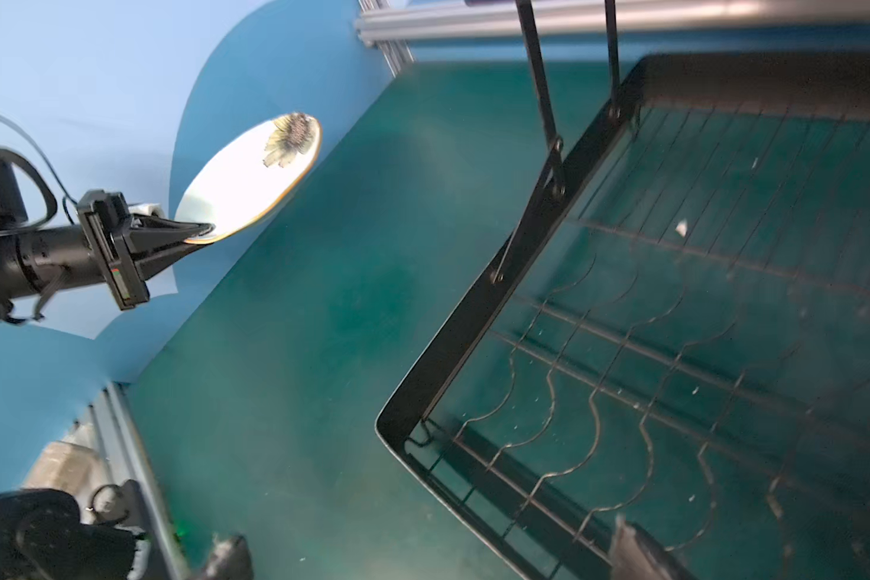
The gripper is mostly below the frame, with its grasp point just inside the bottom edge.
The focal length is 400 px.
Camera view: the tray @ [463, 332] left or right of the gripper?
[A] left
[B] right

B

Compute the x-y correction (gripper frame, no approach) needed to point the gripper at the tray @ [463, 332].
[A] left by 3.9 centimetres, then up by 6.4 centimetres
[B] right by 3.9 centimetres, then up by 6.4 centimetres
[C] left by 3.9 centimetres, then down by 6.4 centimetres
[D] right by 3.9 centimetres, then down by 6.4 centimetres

D

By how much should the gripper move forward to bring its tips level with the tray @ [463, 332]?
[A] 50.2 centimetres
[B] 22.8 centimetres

B

